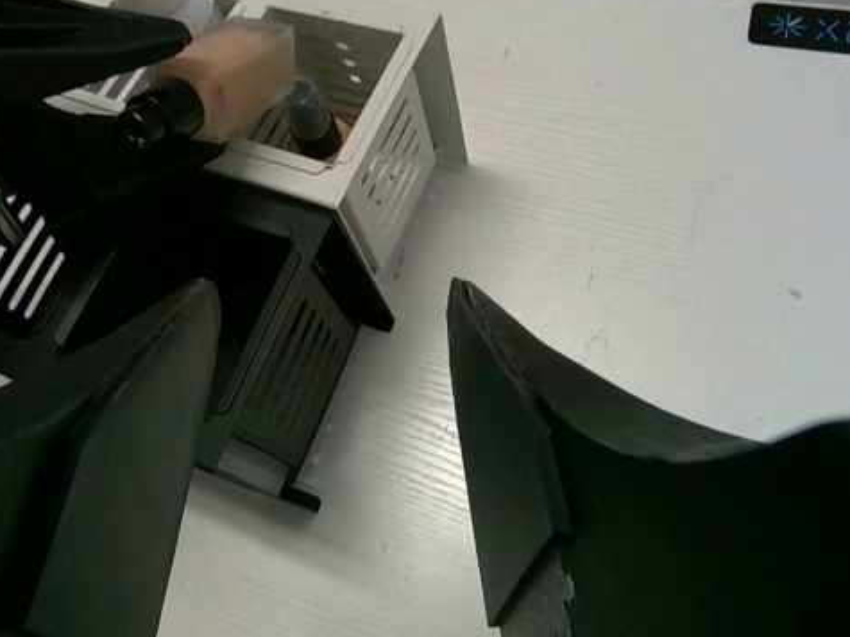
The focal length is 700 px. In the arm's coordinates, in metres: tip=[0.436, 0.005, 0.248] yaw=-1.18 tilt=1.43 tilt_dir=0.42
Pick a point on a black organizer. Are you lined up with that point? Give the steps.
Black organizer: at (280, 258)
Spot straight below the gripper: (456, 488)
Gap right in the picture ≈ -0.058 m
Gap up in the picture ≈ 0.076 m
Picture right, in the arm's axes = (cos(yaw), sin(yaw)) = (cos(-1.18), sin(-1.18)) = (0.381, -0.925)
Picture up, in the arm's axes = (-sin(yaw), cos(yaw)) = (0.925, 0.381)
Move = gap right * picture right + gap up * picture up = -0.058 * (0.381, -0.925) + 0.076 * (0.925, 0.381) = (0.048, 0.083) m
Goal = tip + move = (0.436, 0.005) + (0.048, 0.083) = (0.484, 0.088) m
Length of the move = sqrt(0.048^2 + 0.083^2) = 0.096 m
Lined up (within 0.02 m)? 0.096 >= 0.02, so no
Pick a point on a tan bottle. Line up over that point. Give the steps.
Tan bottle: at (231, 74)
Spot straight below the gripper: (456, 488)
Gap right in the picture ≈ -0.056 m
Gap up in the picture ≈ 0.118 m
Picture right, in the arm's axes = (cos(yaw), sin(yaw)) = (cos(-1.18), sin(-1.18)) = (0.381, -0.925)
Picture up, in the arm's axes = (-sin(yaw), cos(yaw)) = (0.925, 0.381)
Move = gap right * picture right + gap up * picture up = -0.056 * (0.381, -0.925) + 0.118 * (0.925, 0.381) = (0.088, 0.097) m
Goal = tip + move = (0.436, 0.005) + (0.088, 0.097) = (0.524, 0.102) m
Length of the move = sqrt(0.088^2 + 0.097^2) = 0.131 m
Lined up before moving (within 0.02 m)? 0.131 >= 0.02, so no
